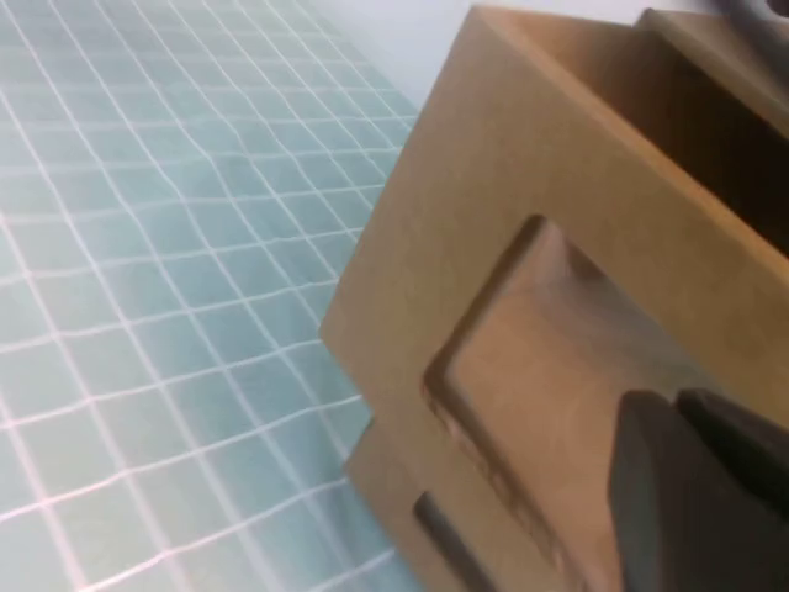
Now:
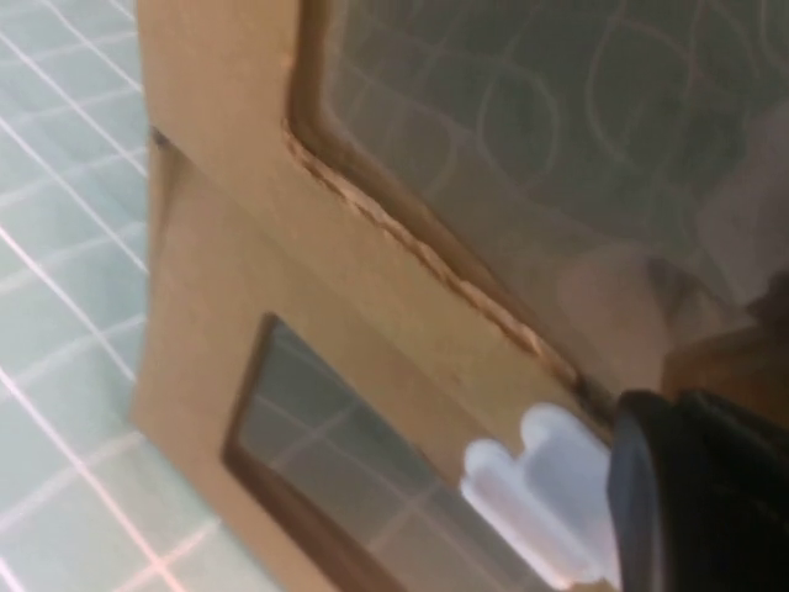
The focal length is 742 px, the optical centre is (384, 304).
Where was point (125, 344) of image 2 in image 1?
[334, 418]
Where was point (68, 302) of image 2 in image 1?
[299, 380]
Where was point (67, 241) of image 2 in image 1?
[299, 336]
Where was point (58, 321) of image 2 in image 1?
[293, 392]
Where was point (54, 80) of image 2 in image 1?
[293, 216]
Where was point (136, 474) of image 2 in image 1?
[339, 509]
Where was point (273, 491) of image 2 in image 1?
[441, 540]
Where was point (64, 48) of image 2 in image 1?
[299, 193]
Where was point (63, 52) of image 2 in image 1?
[298, 196]
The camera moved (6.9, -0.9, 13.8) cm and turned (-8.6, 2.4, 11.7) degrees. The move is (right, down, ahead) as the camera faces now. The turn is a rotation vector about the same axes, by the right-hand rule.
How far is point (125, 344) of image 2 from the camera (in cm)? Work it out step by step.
Match in image 1: (334, 418)
Lens distortion: small
Without the rotation = (334, 418) rotated by (8.6, -2.4, -11.7) degrees = (316, 317)
Disparity in x = 316 - 125 = 191 px
Pixels from centre = 316 - 384 = -68 px
Depth = (focal length × move right - pixels from centre × move ahead) / disparity = (742 × 6.9 - (-68) × 13.8) / 191 = (5119.8 - (-938.4)) / 191 = 6058.2 / 191 = 31.7 cm
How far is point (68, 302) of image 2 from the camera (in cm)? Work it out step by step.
Match in image 1: (299, 380)
Lens distortion: small
Without the rotation = (299, 380) rotated by (8.6, -2.4, -11.7) degrees = (274, 288)
Disparity in x = 274 - 68 = 206 px
Pixels from centre = 274 - 384 = -110 px
Depth = (focal length × move right - pixels from centre × move ahead) / disparity = (742 × 6.9 - (-110) × 13.8) / 206 = (5119.8 - (-1518)) / 206 = 6637.8 / 206 = 32.2 cm
